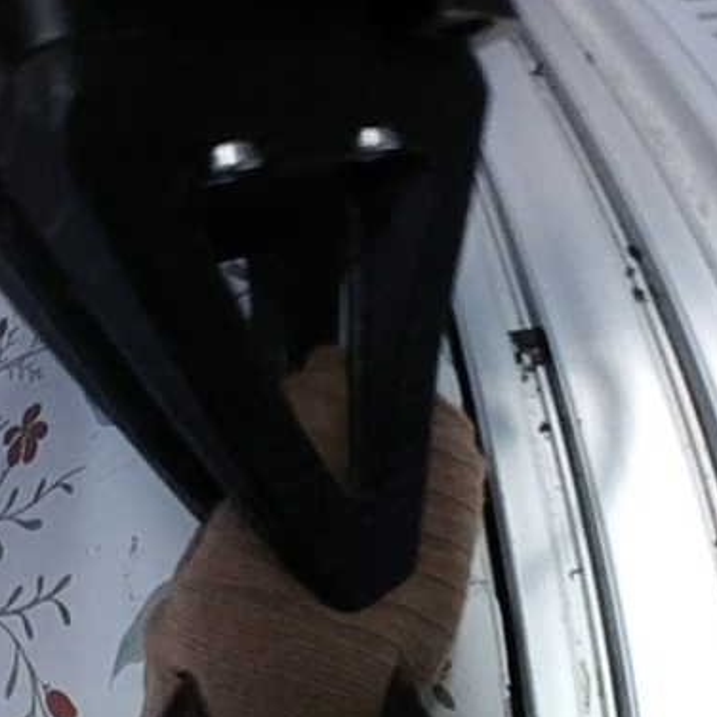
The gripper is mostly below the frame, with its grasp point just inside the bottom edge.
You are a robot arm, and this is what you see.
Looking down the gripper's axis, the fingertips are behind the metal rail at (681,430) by 3.5 centimetres.
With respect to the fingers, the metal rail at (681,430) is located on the right.
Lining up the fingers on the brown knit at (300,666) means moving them 0.1 centimetres right and 1.9 centimetres up.
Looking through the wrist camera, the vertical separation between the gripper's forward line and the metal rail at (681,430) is 3.0 centimetres up.
